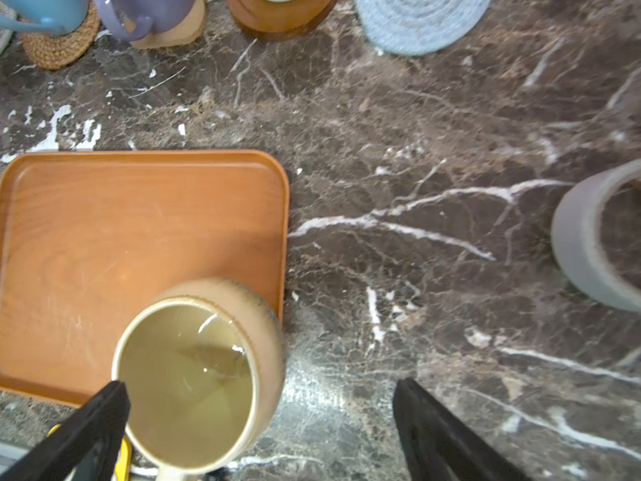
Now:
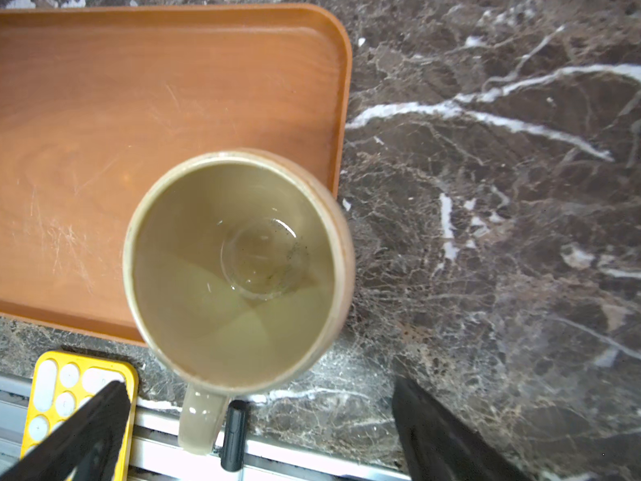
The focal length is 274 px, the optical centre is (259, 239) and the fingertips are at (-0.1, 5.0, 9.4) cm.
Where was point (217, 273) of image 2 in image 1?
[194, 358]
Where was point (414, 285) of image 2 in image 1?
[352, 362]
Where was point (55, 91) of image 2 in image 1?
[70, 209]
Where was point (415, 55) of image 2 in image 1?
[339, 181]
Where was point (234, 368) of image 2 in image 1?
[194, 450]
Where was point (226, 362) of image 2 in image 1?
[189, 444]
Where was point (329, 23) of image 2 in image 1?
[271, 162]
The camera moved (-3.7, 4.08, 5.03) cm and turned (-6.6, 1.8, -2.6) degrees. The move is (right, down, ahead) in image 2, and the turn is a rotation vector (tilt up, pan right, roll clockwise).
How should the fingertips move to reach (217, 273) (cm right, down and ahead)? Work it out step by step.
Match in image 1: (194, 358)
Lens distortion: small, but non-square pixels can throw off triangulation
Estimated depth ≈ 17.5 cm
Right of the camera ≈ -2.7 cm
Down from the camera ≈ 2.0 cm
From the fingertips = (right, down, depth) - fingertips = (-2.7, 2.0, 17.5) - (-0.1, 5.0, 9.4) = (-2.6, -3.0, 8.1) cm
If I closed now, would that point be between the fingertips? no
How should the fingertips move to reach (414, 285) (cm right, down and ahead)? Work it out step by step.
Match in image 1: (352, 362)
Lens distortion: small
Without the rotation = (352, 362) rotated by (6.6, -1.8, 2.6) degrees = (334, 328)
Disparity in x = 334 - 414 = -80 px
Pixels from centre = 334 - 259 = 75 px
Depth = (focal length × move right - pixels from centre × move ahead) / disparity = (274 × (-3.7) - 75 × 5.03) / (-80) = (-1013.8 - 377.25) / (-80) = -1391.05 / (-80) = 17.4 cm
Right of the camera ≈ 9.8 cm
Down from the camera ≈ 2.7 cm
From the fingertips = (right, down, depth) - fingertips = (9.8, 2.7, 17.4) - (-0.1, 5.0, 9.4) = (9.9, -2.3, 8.0) cm
If I closed now, would that point be between the fingertips? no
